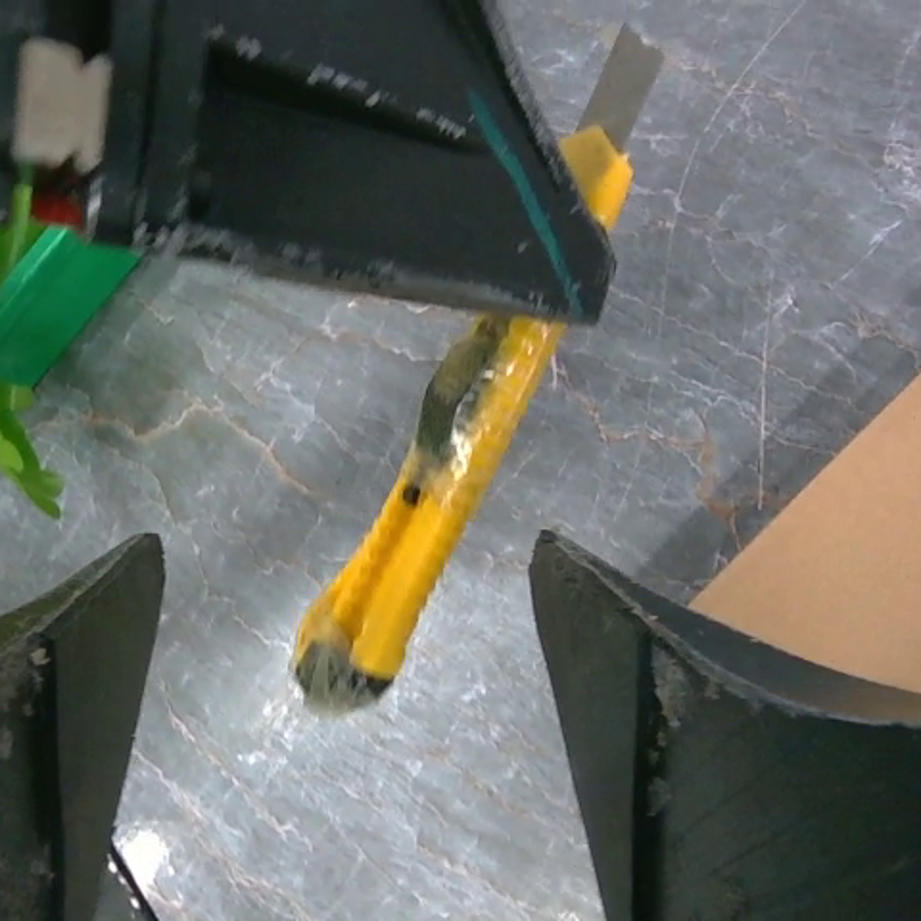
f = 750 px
Between the brown cardboard box at (854, 584) and the green plastic crate at (66, 277), the one farther from the gripper's fingertips is the green plastic crate.
Moving the green plastic crate at (66, 277) over to the yellow plastic utility knife at (355, 628) requires a horizontal shift in the frame to the right.
the green plastic crate at (66, 277) is the destination; in depth from the camera, the yellow plastic utility knife at (355, 628) goes farther
